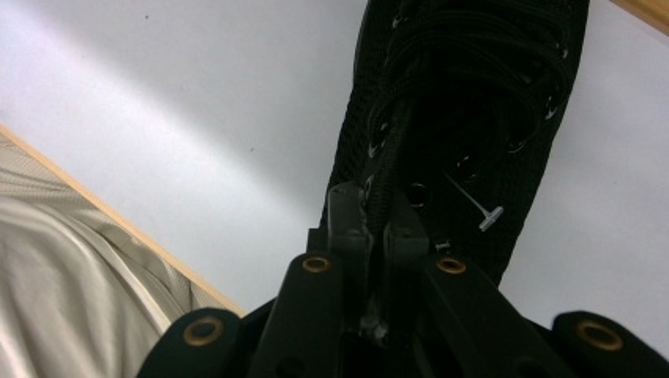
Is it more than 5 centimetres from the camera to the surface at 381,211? yes
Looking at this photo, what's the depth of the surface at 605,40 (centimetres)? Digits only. 17.4
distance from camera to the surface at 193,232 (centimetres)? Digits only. 20.5
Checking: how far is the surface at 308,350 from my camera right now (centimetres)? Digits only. 5.1
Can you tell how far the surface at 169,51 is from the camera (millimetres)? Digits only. 200
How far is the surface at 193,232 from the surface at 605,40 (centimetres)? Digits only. 24.7
